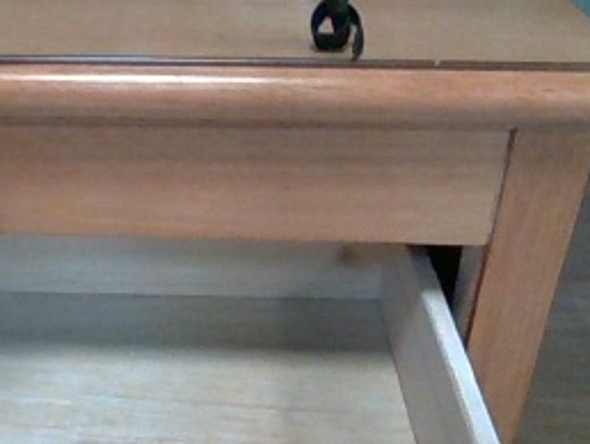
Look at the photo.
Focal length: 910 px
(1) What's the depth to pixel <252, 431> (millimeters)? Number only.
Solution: 471
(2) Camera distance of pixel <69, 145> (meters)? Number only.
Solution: 0.394
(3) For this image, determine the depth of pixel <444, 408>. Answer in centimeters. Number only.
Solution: 42.9
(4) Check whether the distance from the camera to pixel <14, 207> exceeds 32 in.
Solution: no
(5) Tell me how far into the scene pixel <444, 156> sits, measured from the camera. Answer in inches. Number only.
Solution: 16.2
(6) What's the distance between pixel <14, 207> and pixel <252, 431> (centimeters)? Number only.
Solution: 16.9
